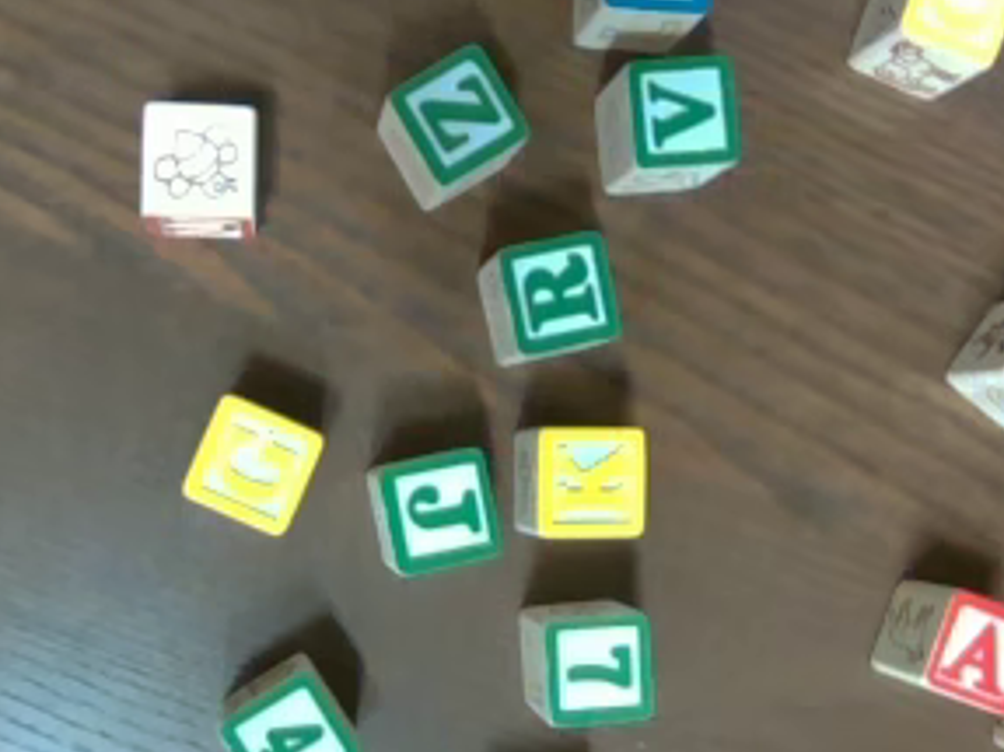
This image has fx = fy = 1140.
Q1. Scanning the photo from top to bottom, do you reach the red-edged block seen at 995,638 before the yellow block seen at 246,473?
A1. No.

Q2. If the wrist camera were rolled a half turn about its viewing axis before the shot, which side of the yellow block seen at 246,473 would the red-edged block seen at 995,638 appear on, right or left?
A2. Left.

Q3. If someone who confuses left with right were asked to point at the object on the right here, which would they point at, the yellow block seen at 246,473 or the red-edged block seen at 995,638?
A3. The yellow block.

